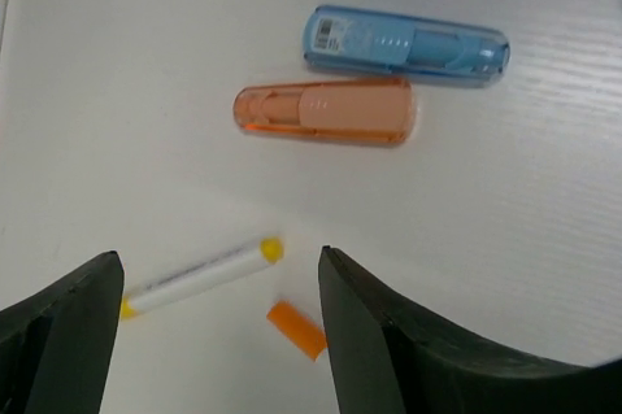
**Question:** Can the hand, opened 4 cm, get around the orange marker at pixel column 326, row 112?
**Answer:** yes

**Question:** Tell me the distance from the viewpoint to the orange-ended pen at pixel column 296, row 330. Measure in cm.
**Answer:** 23.5 cm

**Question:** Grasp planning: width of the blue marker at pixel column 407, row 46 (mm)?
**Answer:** 24 mm

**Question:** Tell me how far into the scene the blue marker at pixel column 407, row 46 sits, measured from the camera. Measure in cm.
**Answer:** 21.1 cm

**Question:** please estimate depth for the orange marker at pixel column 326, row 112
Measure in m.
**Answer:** 0.227 m

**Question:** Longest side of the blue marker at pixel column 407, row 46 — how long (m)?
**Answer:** 0.085 m

